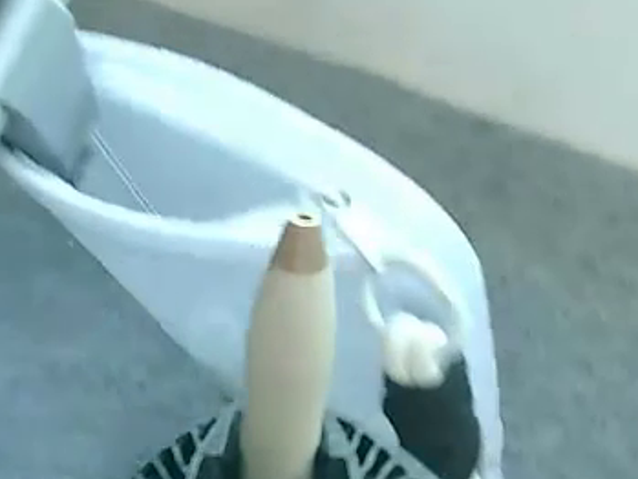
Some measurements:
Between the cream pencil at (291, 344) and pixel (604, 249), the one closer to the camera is the cream pencil at (291, 344).
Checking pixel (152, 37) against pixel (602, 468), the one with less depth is pixel (602, 468).
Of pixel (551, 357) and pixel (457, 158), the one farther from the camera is pixel (457, 158).
